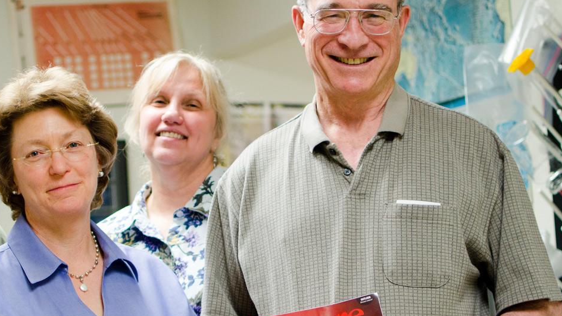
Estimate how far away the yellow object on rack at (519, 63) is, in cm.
236.9
